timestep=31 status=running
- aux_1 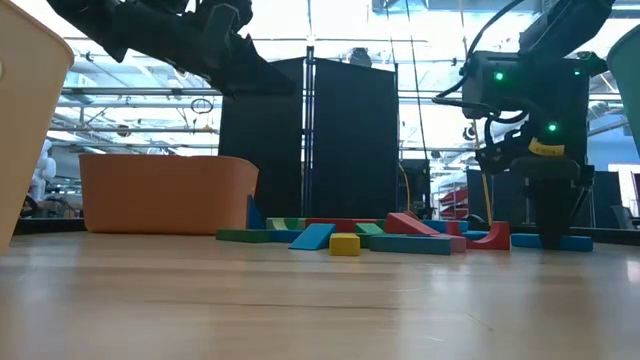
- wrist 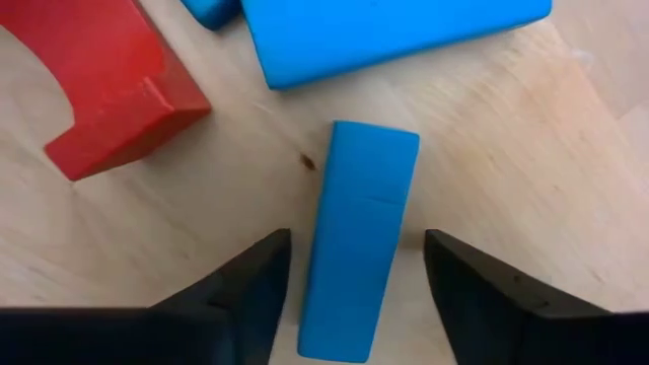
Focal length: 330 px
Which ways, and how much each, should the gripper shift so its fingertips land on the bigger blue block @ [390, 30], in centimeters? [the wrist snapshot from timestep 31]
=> 0.6 cm right, 6.3 cm up, 0.6 cm back
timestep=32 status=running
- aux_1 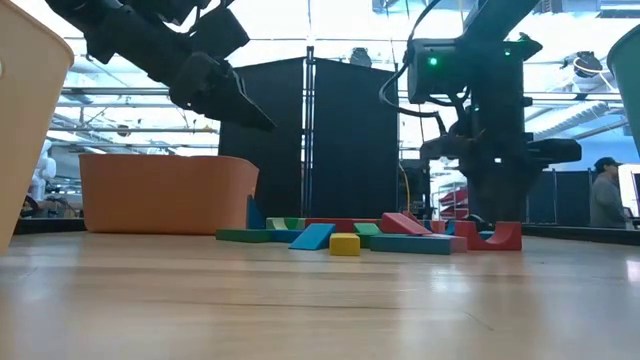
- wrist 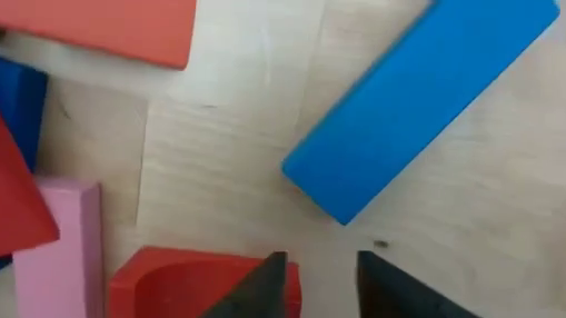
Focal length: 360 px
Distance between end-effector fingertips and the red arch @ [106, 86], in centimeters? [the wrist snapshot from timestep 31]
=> 8.2 cm
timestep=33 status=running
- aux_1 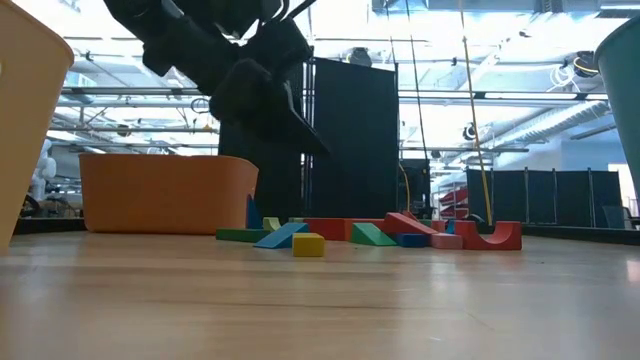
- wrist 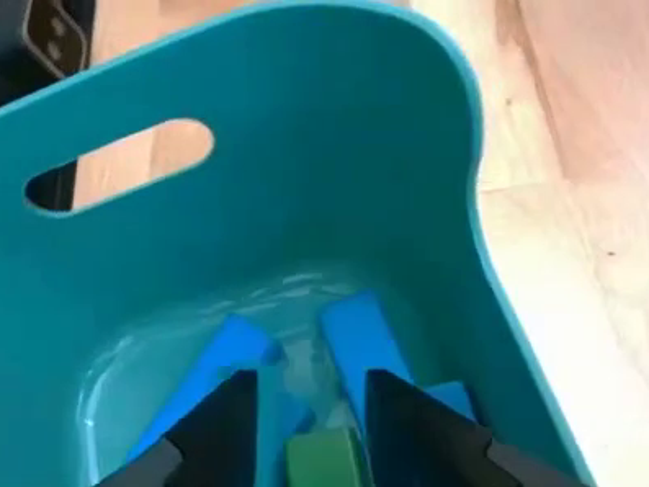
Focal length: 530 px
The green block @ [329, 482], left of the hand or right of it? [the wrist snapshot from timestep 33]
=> right
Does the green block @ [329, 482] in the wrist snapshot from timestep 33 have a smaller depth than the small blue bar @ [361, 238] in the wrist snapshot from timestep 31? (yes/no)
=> no
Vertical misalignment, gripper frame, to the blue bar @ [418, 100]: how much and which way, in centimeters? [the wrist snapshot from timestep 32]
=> 4.6 cm up
